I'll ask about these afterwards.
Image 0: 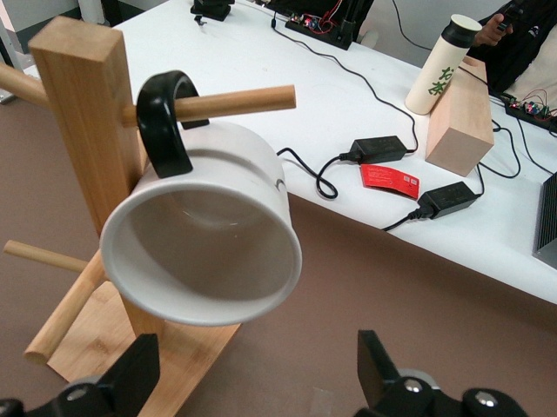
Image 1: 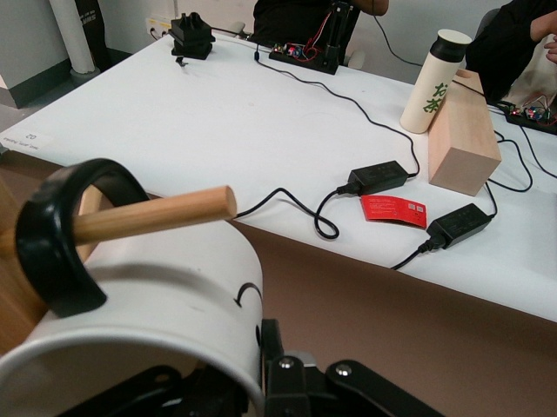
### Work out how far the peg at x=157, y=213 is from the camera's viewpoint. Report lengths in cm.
9.7

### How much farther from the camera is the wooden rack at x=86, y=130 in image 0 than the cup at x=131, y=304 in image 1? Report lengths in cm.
4.0

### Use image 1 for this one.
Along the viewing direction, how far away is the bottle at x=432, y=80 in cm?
71.7

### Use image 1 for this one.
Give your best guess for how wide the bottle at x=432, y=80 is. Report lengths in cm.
6.7

